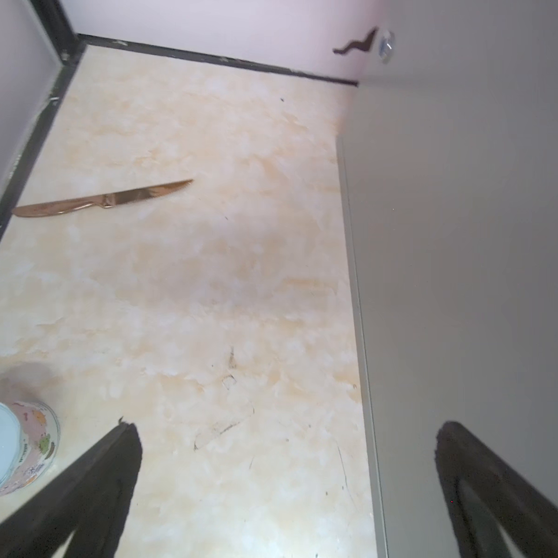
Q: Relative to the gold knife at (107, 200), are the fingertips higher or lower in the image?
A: lower
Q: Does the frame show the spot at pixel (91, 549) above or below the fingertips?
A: below
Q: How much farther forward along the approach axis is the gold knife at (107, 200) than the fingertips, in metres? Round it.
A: 0.34
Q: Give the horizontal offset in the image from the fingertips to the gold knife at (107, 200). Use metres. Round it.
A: left 0.23
